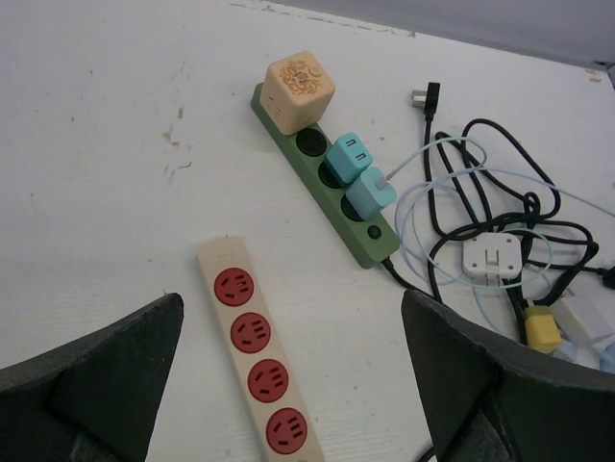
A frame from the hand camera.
From the viewpoint of this photo, the spot at pixel (84, 31) is 418 mm away.
The distance from the camera to the spot at pixel (375, 282) is 427 mm.
The estimated depth of the spot at pixel (197, 442) from the camera is 325 mm.
Of the spot at pixel (566, 116) and the spot at pixel (50, 84), the camera is farther from the spot at pixel (566, 116).
The nearer to the camera, of the spot at pixel (131, 346) and the spot at pixel (390, 245), is the spot at pixel (131, 346).
The direct distance between the spot at pixel (197, 442) and the spot at pixel (375, 282) works out to 237 mm.
